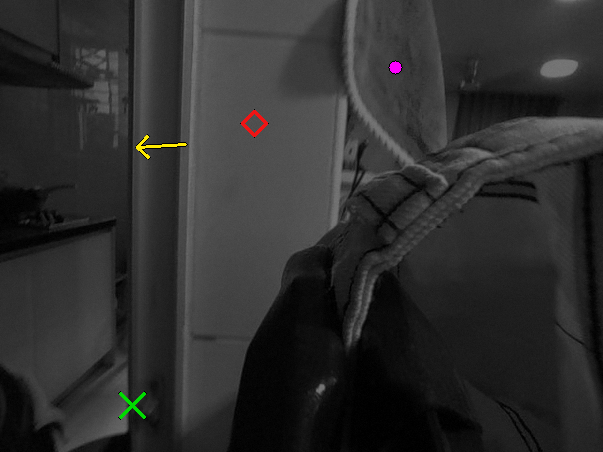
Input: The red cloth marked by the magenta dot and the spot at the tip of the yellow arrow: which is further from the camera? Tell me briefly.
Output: The red cloth marked by the magenta dot.
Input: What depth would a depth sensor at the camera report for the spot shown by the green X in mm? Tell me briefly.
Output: 422 millimetres.
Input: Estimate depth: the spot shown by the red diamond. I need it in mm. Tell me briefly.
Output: Looks like 356 millimetres.
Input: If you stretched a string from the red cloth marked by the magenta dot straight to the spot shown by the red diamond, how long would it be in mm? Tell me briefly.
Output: Roughly 168 millimetres.
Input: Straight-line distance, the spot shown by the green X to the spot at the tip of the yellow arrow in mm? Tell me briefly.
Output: About 281 millimetres apart.
